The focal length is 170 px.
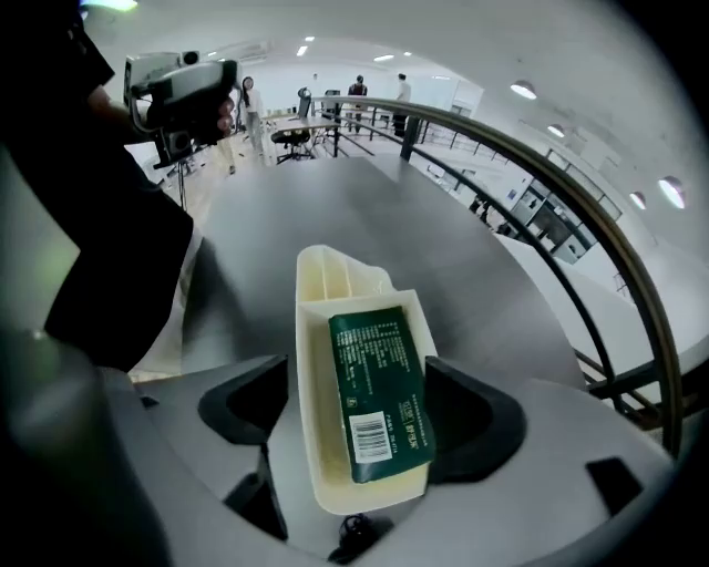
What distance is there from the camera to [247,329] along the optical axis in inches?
9.57

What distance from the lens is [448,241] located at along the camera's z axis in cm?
43.2

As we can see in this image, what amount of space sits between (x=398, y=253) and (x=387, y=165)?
1.969 ft

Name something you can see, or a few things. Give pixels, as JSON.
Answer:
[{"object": "packet", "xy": [379, 382]}, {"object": "container", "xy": [316, 289]}]

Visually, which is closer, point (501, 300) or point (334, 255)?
point (334, 255)

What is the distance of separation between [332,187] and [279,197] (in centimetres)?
17.9

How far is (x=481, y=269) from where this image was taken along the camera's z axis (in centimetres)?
38.9

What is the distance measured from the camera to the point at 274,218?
40.3cm

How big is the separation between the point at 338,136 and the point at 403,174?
4.922 ft

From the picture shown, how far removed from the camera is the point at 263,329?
247 millimetres

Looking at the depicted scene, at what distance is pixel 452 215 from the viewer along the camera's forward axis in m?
0.53

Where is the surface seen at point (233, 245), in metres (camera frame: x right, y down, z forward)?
(-0.290, -0.079, 0.339)

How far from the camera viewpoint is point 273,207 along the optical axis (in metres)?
0.43

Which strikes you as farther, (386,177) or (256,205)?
(386,177)

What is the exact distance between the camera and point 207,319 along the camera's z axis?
24.0 centimetres

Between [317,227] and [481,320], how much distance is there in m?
0.43

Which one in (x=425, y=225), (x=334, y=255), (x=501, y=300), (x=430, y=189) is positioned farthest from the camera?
(x=430, y=189)

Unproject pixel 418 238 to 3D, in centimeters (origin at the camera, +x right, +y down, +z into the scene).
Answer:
(16.4, -10.6, 42.2)
